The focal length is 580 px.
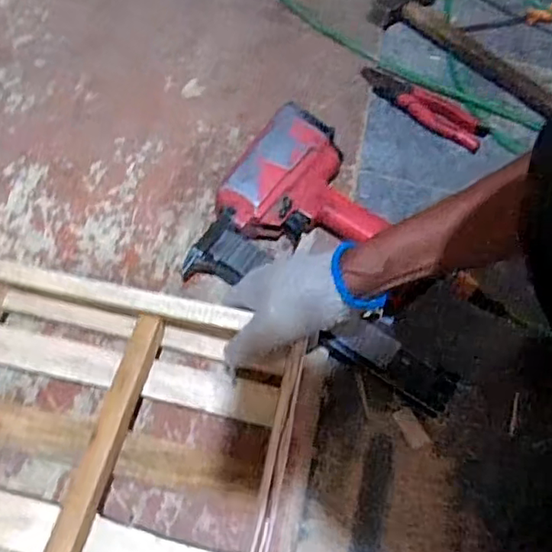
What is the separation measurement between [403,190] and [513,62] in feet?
1.08

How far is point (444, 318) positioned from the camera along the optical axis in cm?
61.2

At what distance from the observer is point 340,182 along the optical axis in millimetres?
709

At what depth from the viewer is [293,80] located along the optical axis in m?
0.79

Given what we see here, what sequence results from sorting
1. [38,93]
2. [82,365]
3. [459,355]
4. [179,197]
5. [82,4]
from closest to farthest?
[82,365], [459,355], [179,197], [38,93], [82,4]

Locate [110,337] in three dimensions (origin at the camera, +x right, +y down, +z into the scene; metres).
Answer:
(-0.161, 0.060, 0.567)

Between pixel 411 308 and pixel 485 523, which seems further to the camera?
pixel 411 308

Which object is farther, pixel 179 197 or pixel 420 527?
pixel 179 197

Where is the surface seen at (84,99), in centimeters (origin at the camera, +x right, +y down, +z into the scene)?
(-25.2, -23.2, 75.8)

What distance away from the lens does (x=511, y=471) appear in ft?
1.81

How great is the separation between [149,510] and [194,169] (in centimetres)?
38.2

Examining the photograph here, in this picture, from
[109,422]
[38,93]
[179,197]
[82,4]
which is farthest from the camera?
[82,4]

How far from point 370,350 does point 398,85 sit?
1.340ft

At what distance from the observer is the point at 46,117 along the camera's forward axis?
735 mm

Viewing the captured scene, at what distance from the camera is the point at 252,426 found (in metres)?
0.54

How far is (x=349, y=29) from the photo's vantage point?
0.88 meters

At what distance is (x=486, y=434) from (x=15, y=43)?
0.78 meters

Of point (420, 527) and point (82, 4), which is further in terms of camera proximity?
point (82, 4)

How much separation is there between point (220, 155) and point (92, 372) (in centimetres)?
31.0

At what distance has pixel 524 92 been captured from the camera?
2.779ft

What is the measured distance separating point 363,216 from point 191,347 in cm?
23.4

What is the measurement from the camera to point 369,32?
86.8 cm

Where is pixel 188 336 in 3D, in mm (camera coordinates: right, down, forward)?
(-83, 57, 554)
